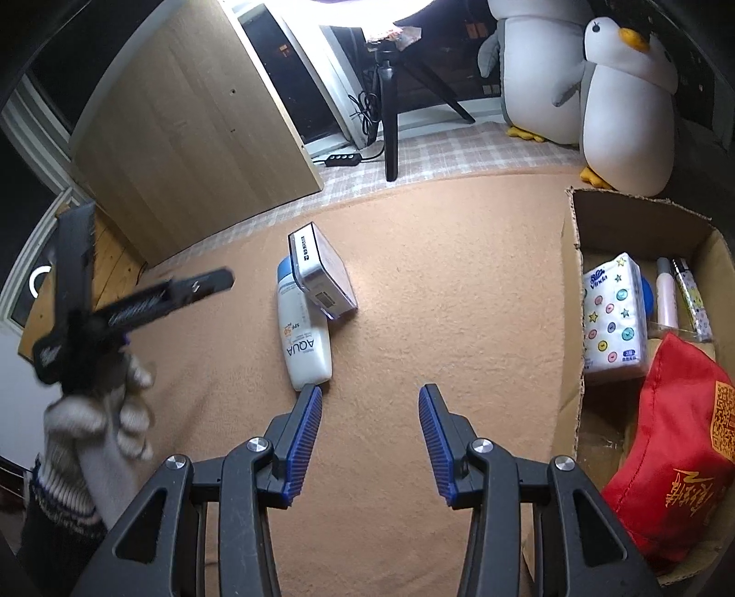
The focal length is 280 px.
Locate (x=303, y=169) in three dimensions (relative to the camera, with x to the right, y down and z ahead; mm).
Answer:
(-97, -220, 368)

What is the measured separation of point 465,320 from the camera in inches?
8.68

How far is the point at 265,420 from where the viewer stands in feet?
0.81

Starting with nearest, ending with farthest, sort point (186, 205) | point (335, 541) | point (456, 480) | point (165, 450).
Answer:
point (456, 480)
point (335, 541)
point (165, 450)
point (186, 205)

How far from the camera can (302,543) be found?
17.6 cm

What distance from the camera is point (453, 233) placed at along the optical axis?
0.869 ft

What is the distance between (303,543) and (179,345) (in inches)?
13.23

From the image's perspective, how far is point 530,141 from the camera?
11.63 inches

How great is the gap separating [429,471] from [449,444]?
123 millimetres

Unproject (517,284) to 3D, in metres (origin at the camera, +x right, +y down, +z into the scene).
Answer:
(0.124, -0.030, 0.216)

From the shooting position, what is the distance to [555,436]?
153mm

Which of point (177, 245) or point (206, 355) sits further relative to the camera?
point (177, 245)

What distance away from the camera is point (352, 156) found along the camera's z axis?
1.316ft

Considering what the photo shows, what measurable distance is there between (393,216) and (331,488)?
0.910ft

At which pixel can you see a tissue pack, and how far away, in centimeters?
[611,317], 12.4 centimeters

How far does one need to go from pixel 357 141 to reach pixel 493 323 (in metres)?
0.38

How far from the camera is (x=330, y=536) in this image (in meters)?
0.17

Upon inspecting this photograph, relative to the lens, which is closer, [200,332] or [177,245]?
[200,332]

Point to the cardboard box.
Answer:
[572,322]
